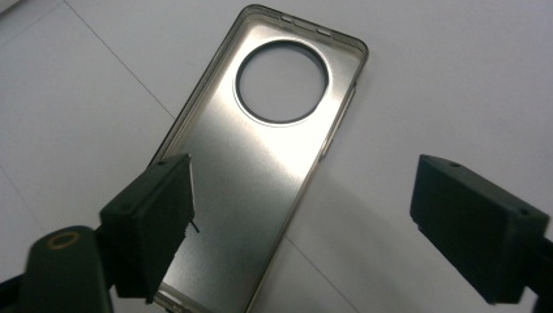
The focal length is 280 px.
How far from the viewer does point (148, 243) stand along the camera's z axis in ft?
0.226

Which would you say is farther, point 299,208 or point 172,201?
point 299,208

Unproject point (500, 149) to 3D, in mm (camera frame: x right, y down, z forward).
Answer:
(116, -4, 146)

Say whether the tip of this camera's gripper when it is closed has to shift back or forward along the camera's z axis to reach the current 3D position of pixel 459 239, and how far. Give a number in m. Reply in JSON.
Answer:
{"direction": "back", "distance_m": 0.041}

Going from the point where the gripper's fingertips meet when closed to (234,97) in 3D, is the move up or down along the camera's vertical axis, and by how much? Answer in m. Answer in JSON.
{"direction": "up", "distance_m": 0.041}

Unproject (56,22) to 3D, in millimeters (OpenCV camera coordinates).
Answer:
(-149, -90, 191)

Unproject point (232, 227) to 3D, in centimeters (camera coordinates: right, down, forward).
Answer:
(-2.2, 3.7, 14.5)

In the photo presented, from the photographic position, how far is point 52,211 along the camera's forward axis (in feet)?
0.508

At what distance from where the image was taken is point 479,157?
0.146 m

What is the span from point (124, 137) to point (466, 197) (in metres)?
0.166

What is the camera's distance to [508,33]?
0.541 ft

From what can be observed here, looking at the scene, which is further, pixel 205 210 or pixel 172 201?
pixel 205 210

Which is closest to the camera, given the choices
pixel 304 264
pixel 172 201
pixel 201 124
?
pixel 172 201

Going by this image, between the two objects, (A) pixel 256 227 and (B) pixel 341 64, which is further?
(B) pixel 341 64

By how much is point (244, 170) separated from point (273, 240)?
40 millimetres

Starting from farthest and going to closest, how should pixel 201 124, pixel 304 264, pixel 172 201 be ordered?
pixel 201 124 > pixel 304 264 > pixel 172 201

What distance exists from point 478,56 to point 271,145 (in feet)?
0.425

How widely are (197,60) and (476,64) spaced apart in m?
0.164

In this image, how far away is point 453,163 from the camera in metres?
0.082

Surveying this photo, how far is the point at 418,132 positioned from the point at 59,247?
0.157 m

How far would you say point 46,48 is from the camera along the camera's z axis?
0.608 feet

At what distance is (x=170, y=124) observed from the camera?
0.538ft

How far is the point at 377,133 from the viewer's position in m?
0.153

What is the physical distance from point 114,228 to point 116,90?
5.35 inches

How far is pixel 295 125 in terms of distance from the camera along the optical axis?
0.158m

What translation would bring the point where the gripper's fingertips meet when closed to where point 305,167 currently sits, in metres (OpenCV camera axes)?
(0.007, 0.000, 0.039)

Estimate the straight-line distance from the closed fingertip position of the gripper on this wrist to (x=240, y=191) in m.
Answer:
0.048
